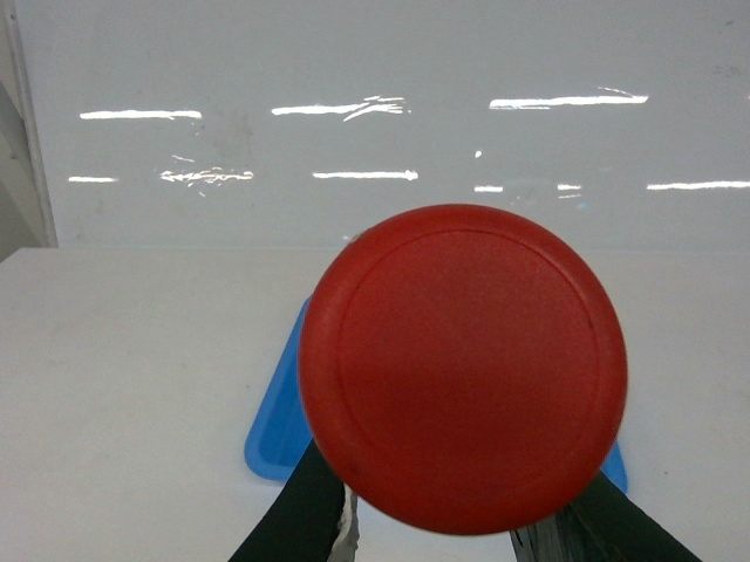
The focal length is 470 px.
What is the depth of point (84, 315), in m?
0.648
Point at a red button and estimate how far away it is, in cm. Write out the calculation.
Location: (462, 369)
Endpoints: (298, 369), (627, 369)
Span in the image = 627 - 298 = 329 px
Actual span ~ 4.5 cm
Distance from the camera = focal length * actual span / span in the image = 470 * 4.5 / 329 = 6.4 cm
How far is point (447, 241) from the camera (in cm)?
6.4
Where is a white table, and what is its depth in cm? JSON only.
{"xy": [129, 385], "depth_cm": 53.7}
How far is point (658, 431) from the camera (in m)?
0.444
